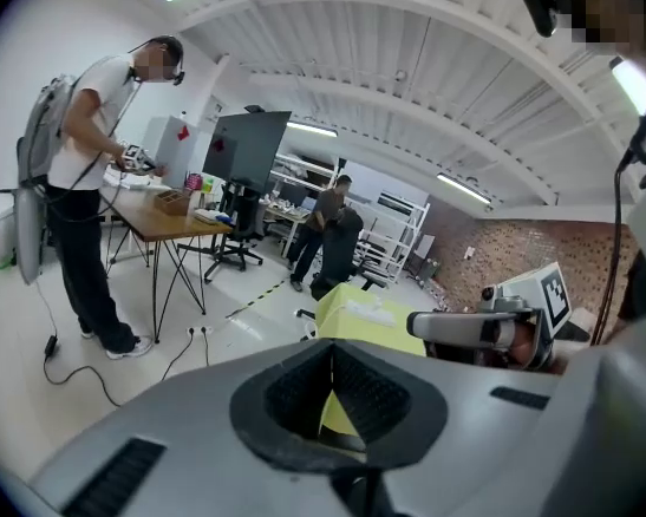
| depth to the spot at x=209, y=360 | 0.94 meters |
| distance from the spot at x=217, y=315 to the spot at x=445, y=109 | 3.35 meters |
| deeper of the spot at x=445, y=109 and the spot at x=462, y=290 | The spot at x=462, y=290 |
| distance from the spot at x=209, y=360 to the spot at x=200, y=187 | 2.31 meters |
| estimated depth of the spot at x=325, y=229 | 1.36 meters |
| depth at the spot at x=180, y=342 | 0.94 meters |
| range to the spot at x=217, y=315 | 1.32 meters |
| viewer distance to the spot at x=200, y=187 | 2.17 meters |
